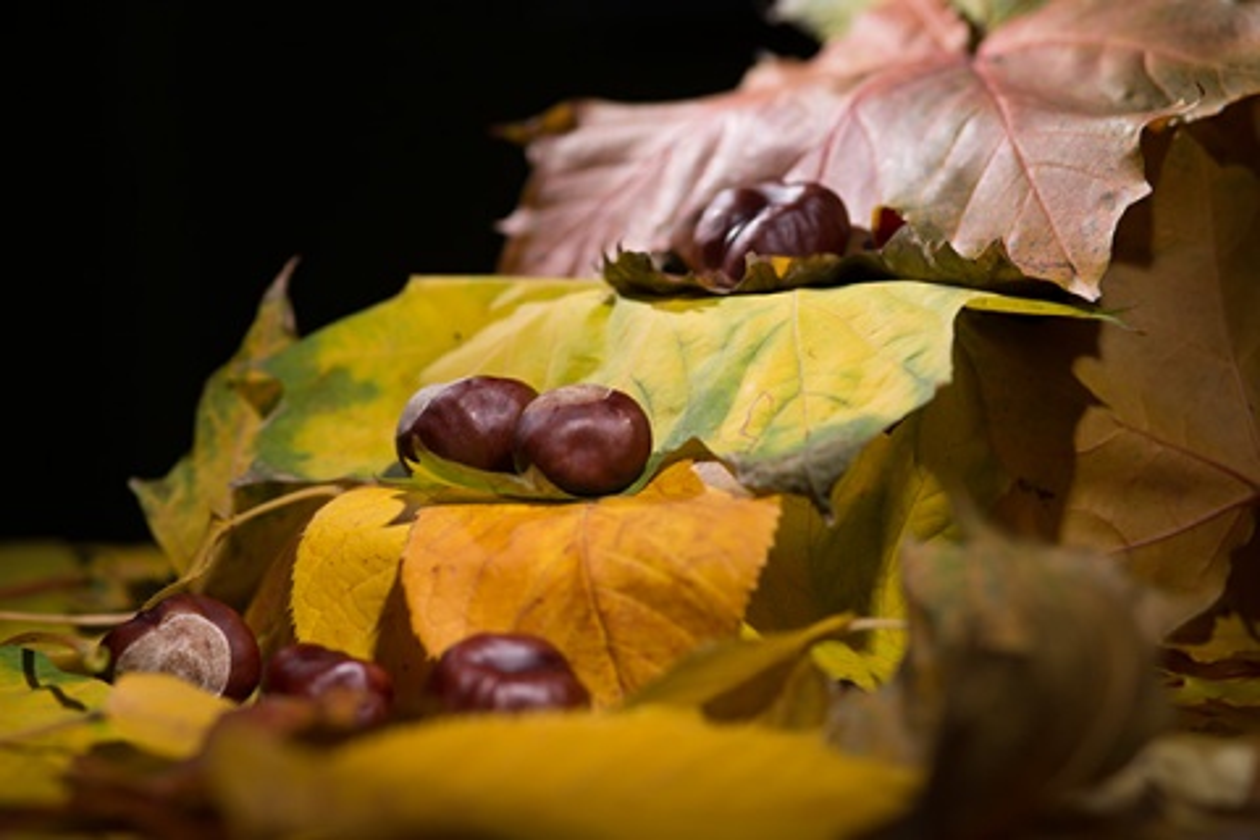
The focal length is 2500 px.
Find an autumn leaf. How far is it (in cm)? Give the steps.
Pixel: (641, 350)
Opposite edges: (279, 381), (1082, 311)
Apparent size = √((1082 - 279)² + (381 - 311)²) = 806 px
True size ≈ 17.0 cm
Depth = focal length × true size / apparent size = 2500 × 17.0 / 806 = 52.7 cm
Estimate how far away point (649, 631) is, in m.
0.47
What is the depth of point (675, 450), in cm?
50.1
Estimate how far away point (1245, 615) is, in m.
0.55
